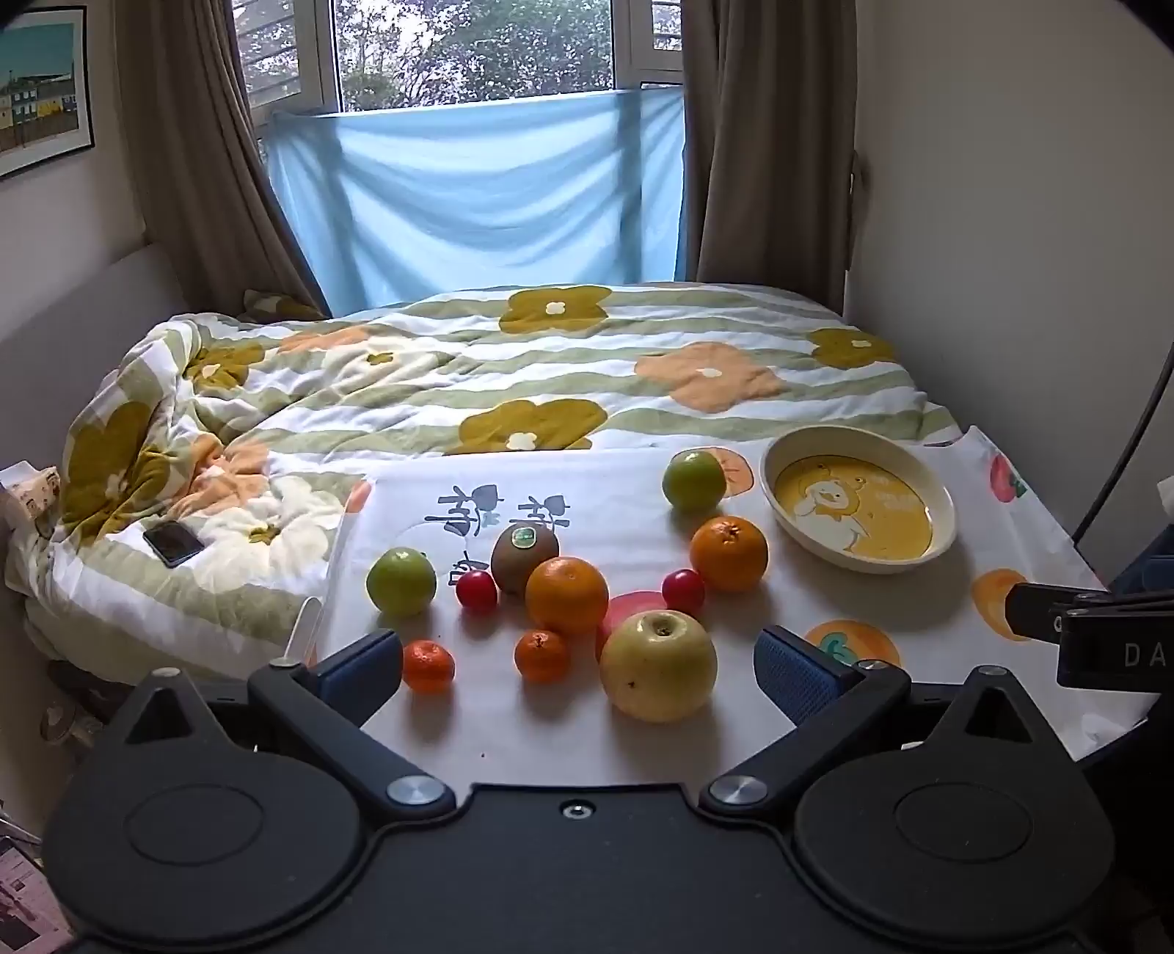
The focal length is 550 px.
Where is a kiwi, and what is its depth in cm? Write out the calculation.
Location: (523, 555)
Edge pixels: (496, 584), (546, 524)
Size in pixels = sqrt((546 - 496)^2 + (584 - 524)^2) = 78 px
Physical size: about 6.1 cm
Depth = focal length * physical size / size in pixels = 550 * 6.1 / 78 = 43.0 cm
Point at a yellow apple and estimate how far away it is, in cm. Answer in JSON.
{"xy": [659, 667], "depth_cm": 30.7}
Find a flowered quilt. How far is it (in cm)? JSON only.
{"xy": [514, 366], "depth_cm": 111.6}
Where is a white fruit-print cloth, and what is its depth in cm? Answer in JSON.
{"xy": [918, 610], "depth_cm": 38.4}
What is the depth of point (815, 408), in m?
0.96
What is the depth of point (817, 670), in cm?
11.0
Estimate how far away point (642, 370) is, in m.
1.07
